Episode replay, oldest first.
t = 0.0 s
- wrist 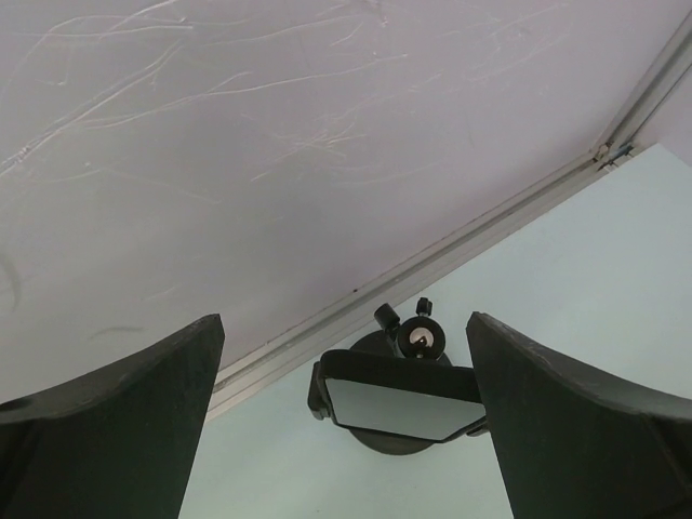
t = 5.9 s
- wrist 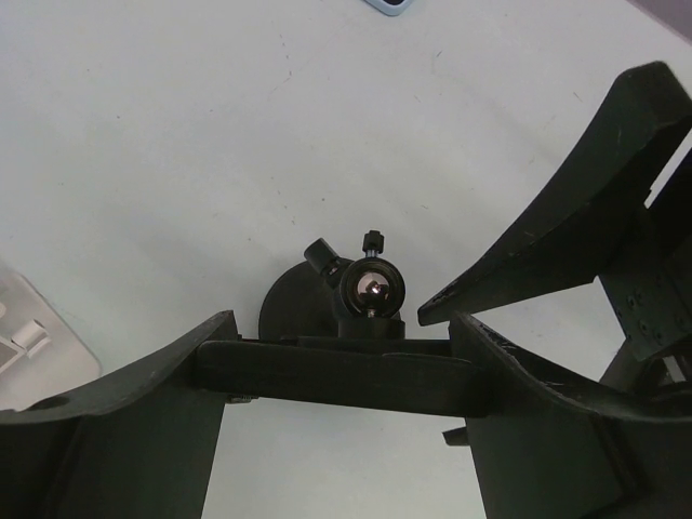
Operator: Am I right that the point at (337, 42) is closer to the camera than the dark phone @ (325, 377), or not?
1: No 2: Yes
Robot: 1: No
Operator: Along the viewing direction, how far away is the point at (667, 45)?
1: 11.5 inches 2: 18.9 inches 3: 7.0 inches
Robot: 2: 18.9 inches
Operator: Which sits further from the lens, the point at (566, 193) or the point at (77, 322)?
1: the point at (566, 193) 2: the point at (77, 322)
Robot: 2: the point at (77, 322)
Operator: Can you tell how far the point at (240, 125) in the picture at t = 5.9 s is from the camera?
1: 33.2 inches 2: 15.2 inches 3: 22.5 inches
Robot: 2: 15.2 inches
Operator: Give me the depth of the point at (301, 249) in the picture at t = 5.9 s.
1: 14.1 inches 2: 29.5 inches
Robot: 1: 14.1 inches
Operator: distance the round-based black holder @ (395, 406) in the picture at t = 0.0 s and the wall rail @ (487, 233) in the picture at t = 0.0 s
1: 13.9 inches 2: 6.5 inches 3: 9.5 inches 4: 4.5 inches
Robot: 1: 13.9 inches
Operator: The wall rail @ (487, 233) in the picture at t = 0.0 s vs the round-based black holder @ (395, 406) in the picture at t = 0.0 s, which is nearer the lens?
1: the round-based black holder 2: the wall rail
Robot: 1: the round-based black holder
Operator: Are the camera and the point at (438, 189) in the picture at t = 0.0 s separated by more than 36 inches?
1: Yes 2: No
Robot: 2: No
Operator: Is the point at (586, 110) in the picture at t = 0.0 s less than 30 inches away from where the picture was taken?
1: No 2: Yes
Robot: 2: Yes
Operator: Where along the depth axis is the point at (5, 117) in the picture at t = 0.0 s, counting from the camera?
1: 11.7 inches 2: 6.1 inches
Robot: 2: 6.1 inches
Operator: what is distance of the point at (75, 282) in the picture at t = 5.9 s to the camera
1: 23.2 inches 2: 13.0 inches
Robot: 2: 13.0 inches
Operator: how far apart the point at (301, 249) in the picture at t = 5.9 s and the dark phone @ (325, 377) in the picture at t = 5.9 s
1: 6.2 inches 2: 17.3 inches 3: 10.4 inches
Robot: 3: 10.4 inches
